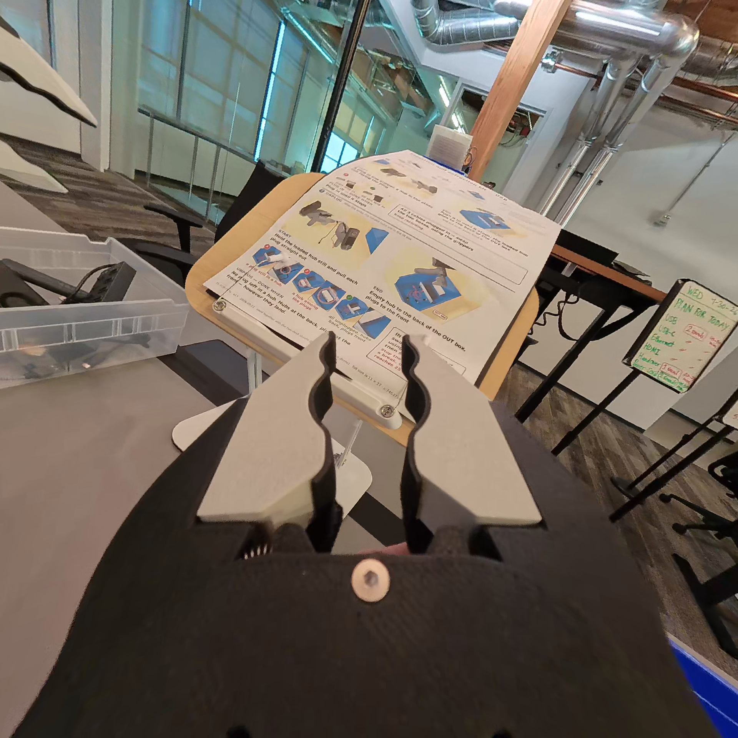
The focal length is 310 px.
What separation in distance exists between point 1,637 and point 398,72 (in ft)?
19.62

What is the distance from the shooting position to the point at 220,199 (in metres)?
4.83

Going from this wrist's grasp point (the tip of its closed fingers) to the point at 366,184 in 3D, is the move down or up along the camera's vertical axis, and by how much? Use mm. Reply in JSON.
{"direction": "up", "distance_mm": 222}

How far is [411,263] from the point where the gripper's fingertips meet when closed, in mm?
220

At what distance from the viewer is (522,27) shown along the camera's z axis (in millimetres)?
1917

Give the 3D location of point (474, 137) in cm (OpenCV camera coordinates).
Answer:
(73.8, -162.2, 216.5)

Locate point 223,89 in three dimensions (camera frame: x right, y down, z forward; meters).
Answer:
(-2.136, -4.090, 4.535)

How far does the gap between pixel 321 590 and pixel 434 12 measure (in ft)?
13.04

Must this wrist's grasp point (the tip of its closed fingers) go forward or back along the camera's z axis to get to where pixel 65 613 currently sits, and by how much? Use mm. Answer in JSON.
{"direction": "forward", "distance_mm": 65}

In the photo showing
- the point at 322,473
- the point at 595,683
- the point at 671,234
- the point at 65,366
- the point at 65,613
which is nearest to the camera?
the point at 595,683

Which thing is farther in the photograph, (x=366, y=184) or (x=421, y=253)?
(x=366, y=184)

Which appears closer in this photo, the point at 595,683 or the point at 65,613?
the point at 595,683

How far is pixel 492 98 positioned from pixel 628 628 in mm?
2847

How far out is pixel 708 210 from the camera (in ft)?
10.17

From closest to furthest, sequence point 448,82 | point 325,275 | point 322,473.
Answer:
point 322,473 → point 325,275 → point 448,82

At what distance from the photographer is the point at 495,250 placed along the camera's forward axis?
1.169ft

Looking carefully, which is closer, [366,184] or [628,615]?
[628,615]

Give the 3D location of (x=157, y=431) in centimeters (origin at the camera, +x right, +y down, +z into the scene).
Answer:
(-24.9, 7.3, 36.4)

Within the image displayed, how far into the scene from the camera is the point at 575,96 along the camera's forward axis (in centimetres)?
284.7

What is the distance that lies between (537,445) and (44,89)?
15.78 inches

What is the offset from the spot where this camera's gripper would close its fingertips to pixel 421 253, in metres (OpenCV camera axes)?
(0.059, -0.114, 0.194)

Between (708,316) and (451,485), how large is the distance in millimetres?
1472

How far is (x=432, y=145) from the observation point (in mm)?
1358

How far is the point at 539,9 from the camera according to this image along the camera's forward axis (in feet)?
6.08

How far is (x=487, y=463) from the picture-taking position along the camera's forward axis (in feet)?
0.24

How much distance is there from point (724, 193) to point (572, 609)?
4.88m

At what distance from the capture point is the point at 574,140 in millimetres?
3361
